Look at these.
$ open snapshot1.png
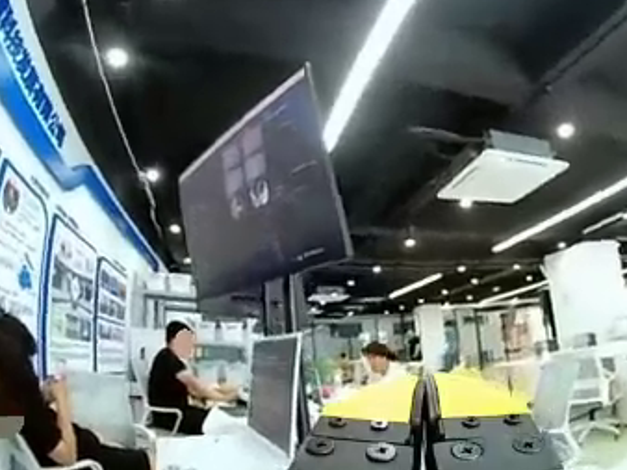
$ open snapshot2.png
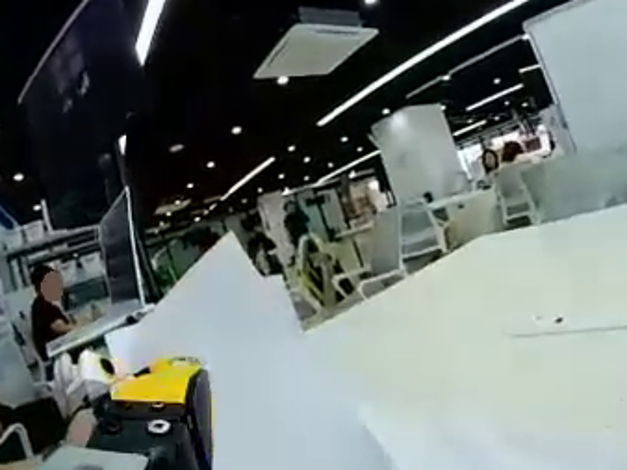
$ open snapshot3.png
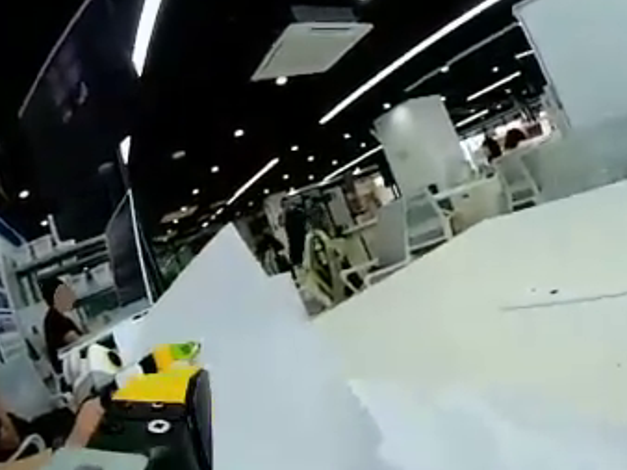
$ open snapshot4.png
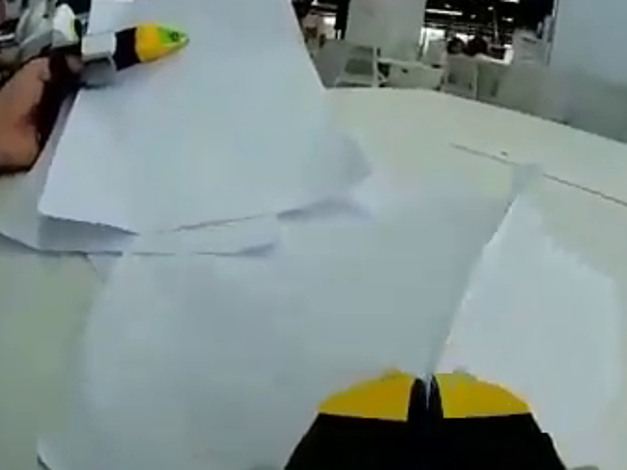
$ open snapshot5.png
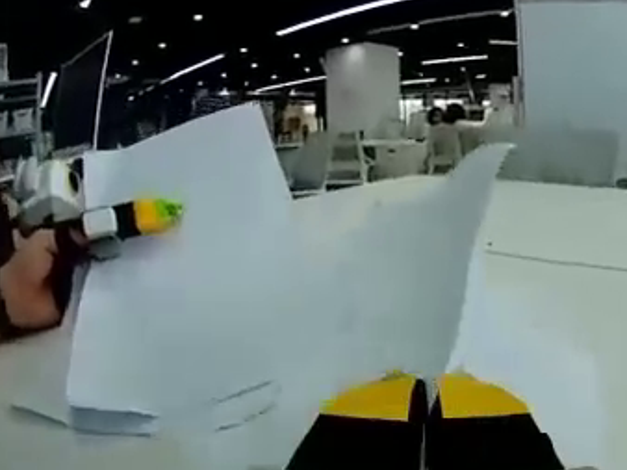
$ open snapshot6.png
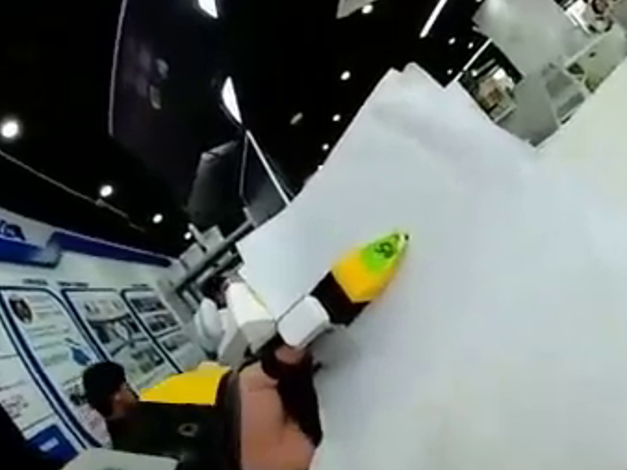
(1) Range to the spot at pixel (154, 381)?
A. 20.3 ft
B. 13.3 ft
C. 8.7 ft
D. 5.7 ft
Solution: C.
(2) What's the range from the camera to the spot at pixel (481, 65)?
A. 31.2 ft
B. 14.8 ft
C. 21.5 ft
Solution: B.
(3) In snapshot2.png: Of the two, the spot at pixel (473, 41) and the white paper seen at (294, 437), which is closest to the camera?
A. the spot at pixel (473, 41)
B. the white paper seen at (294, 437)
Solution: B.
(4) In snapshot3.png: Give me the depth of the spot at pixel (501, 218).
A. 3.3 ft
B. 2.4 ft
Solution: A.
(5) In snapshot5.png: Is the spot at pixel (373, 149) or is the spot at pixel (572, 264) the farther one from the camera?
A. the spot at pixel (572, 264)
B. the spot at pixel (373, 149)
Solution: B.
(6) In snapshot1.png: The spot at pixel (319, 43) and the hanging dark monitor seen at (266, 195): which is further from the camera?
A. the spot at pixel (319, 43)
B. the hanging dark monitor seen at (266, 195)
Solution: A.
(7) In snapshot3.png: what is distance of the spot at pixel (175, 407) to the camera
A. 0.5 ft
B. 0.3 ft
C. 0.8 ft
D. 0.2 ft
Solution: B.
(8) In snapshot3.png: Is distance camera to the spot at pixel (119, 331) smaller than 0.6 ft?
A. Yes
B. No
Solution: B.
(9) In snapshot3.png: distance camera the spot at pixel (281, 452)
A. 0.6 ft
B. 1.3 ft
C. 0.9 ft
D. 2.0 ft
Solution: C.
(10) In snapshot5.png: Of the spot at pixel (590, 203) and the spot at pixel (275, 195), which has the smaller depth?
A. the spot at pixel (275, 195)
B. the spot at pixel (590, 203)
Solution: A.
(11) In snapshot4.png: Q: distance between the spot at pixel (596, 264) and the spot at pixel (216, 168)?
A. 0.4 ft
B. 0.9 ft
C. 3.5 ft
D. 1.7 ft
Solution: B.
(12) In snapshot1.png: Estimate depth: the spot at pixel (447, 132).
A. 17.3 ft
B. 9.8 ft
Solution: B.
